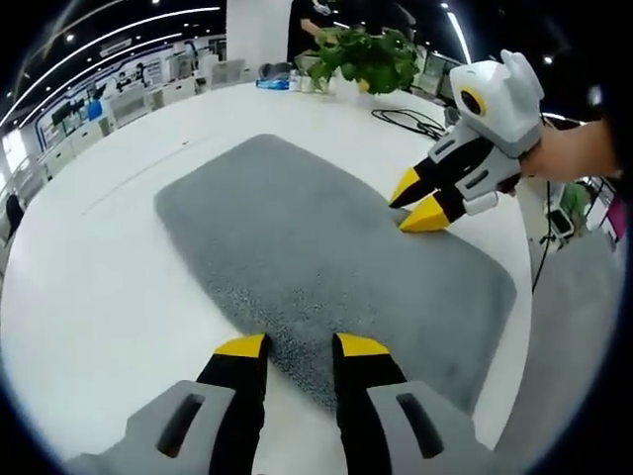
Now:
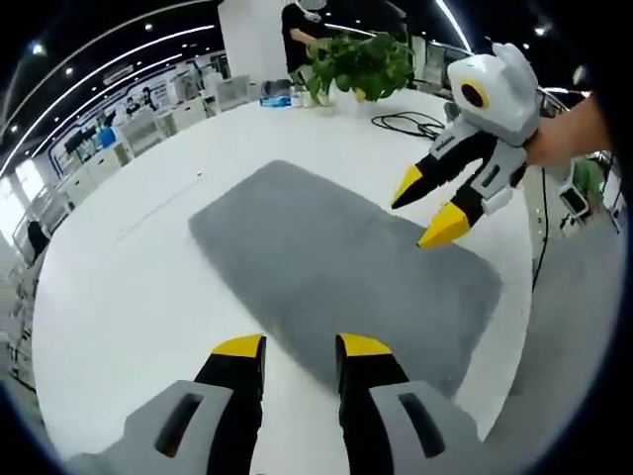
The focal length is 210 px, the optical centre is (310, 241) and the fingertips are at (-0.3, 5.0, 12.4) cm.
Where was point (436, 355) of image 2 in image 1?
[451, 360]
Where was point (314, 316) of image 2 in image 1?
[308, 308]
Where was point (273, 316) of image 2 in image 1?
[258, 306]
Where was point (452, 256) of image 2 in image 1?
[460, 255]
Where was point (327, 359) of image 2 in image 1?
[323, 358]
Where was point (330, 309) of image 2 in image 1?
[328, 300]
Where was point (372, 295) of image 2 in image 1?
[375, 287]
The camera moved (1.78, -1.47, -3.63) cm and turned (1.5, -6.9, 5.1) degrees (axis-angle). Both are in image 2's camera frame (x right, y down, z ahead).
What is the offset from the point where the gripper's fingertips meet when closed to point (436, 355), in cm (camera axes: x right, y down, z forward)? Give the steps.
In image 1: (451, 360)
Lens distortion: too large to triangulate
Depth by eye ≈ 14.2 cm
Right of the camera ≈ 11.3 cm
Down from the camera ≈ 10.2 cm
Offset = (right, down, depth) − fingertips = (11.3, 10.2, 14.2) − (-0.3, 5.0, 12.4) = (11.6, 5.2, 1.8) cm
Between the fingers? no
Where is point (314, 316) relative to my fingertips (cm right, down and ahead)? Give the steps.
In image 1: (308, 308)
Lens distortion: small
With the camera's turn undone = (308, 308) rotated by (-1.5, 6.9, -5.1) degrees = (340, 313)
Disparity in x = 340 − 314 = 26 px
Pixels from centre = 340 − 310 = 30 px
Depth = (focal length × move right − pixels from centre × move ahead) ÷ disparity = (210 × 1.78 − 30 × (-3.63)) ÷ 26 = (373.8 − (-108.9)) ÷ 26 = 482.7 ÷ 26 = 18.6 cm
Right of the camera ≈ 0.3 cm
Down from the camera ≈ 6.9 cm
Offset = (right, down, depth) − fingertips = (0.3, 6.9, 18.6) − (-0.3, 5.0, 12.4) = (0.6, 1.9, 6.2) cm
Between the fingers? no
